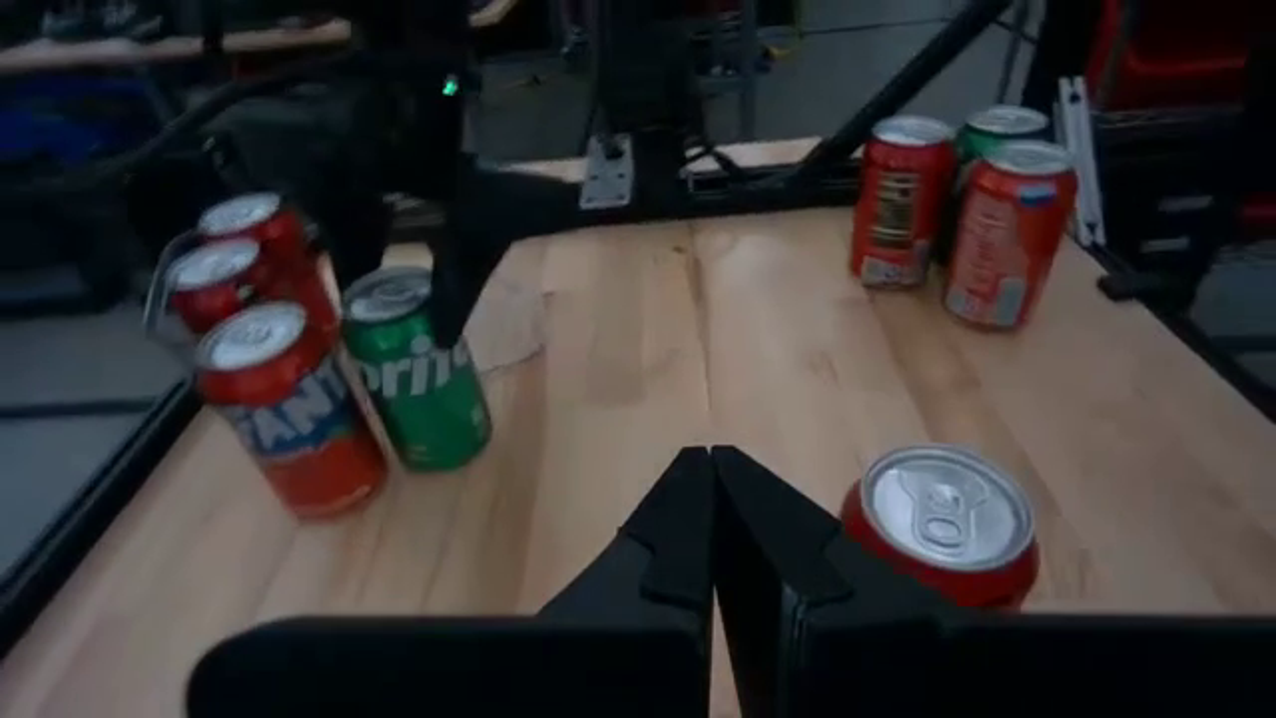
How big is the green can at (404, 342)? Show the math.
True size ≈ 13.2 cm
Edges: (371, 273), (462, 464)
Size in pixels = √((462 − 371)² + (464 − 273)²) = 212 px
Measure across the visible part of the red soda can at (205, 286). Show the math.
True size ≈ 5.9 cm
Edges: (171, 304), (262, 259)
Size in pixels = √((262 − 171)² + (304 − 259)²) = 102 px
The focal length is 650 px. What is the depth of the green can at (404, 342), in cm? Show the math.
Depth = focal length × true size ÷ size in pixels = 650 × 13.2 ÷ 212 = 40.5 cm
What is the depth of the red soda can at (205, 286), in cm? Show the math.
Depth = focal length × true size ÷ size in pixels = 650 × 5.9 ÷ 102 = 37.6 cm
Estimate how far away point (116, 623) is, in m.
0.35
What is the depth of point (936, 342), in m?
0.47
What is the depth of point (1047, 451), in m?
0.39
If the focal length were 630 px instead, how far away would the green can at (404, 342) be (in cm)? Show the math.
Depth = focal length × true size ÷ size in pixels = 630 × 13.2 ÷ 212 = 39.2 cm
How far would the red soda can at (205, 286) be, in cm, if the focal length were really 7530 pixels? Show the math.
Depth = focal length × true size ÷ size in pixels = 7530 × 5.9 ÷ 102 = 435.6 cm
